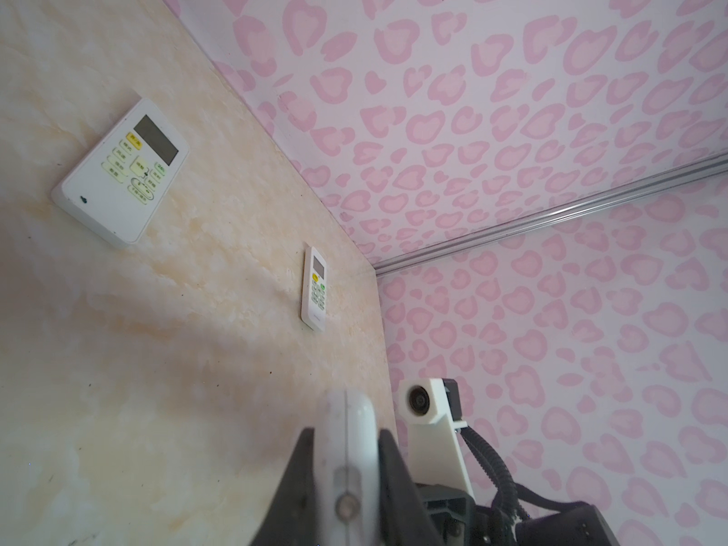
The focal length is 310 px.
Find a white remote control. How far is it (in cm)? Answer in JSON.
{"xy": [315, 287], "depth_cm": 48.4}
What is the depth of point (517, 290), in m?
0.802
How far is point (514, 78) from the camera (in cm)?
51.2
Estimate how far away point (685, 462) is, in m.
0.578
